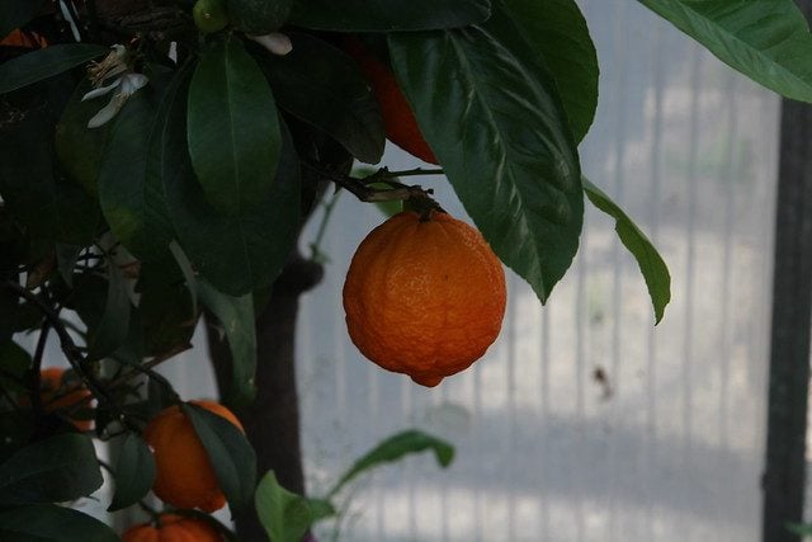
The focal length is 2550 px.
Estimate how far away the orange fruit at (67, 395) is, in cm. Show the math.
Edge pixels: (41, 369), (93, 429)
Physical size: about 4.3 cm
Size in pixels = sqrt((93 - 41)^2 + (429 - 369)^2) = 79 px
Distance = focal length * physical size / size in pixels = 2550 * 4.3 / 79 = 138.8 cm
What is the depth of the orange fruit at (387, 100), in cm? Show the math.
Edge pixels: (355, 37), (417, 158)
Physical size: about 5.2 cm
Size in pixels = sqrt((417 - 355)^2 + (158 - 37)^2) = 136 px
Distance = focal length * physical size / size in pixels = 2550 * 5.2 / 136 = 97.5 cm
